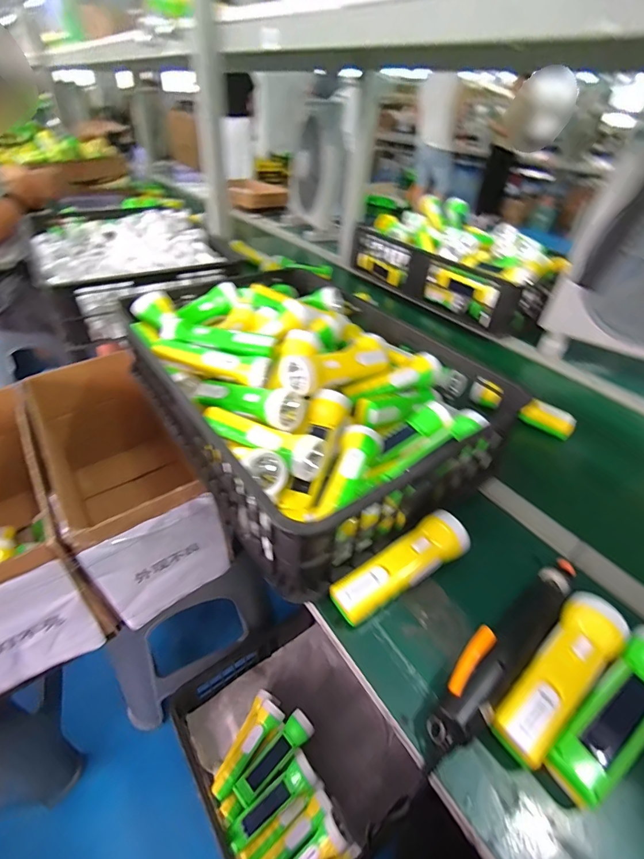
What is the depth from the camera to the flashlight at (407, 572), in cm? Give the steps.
Opposite edges: (336, 608), (462, 524)
Actual size across the line of sight ~ 17.2 cm
Size in pixels = sqrt((462 - 336)**2 + (608 - 524)**2) = 151 px
Focal length ~ 400 px
Distance from the camera = focal length * actual size / size in pixels = 400 * 17.2 / 151 = 45.6 cm
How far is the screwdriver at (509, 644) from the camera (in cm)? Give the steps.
Opposite edges: (562, 560), (434, 746)
Actual size across the line of sight ~ 22.8 cm
Size in pixels = sqrt((562 - 434)**2 + (746 - 560)**2) = 226 px
Distance from the camera = focal length * actual size / size in pixels = 400 * 22.8 / 226 = 40.4 cm
